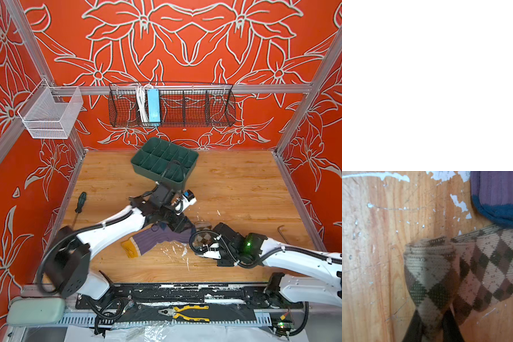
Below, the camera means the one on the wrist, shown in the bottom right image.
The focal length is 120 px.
Does pointing the jaws straight at the argyle sock at 485,265 require an upward or a downward shift in the gripper camera image? -> up
how far do the fingers have to go forward to get to the argyle sock at 485,265 -> 1.3in
Give me the side offset to the argyle sock at 485,265, measured from the fingertips. -> right by 2.2in
